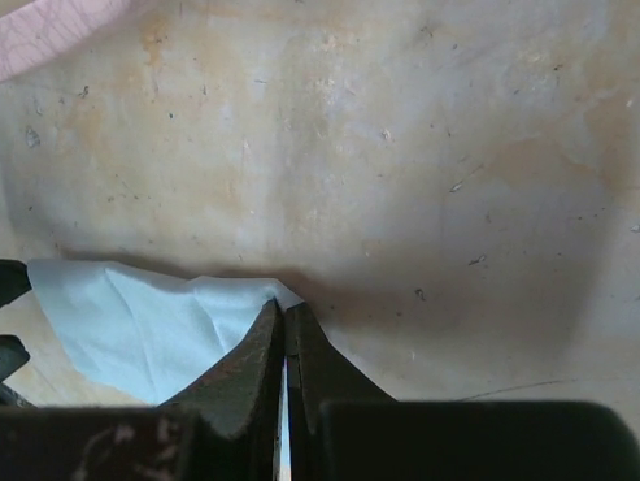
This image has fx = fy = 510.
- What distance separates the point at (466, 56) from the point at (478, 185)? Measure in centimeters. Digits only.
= 3
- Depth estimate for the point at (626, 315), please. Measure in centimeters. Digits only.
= 11
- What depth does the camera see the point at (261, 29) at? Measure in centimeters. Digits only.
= 13
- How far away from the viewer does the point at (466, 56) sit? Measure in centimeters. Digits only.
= 10
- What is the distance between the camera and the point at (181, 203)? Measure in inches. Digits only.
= 6
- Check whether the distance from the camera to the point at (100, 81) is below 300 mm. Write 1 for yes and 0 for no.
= 1
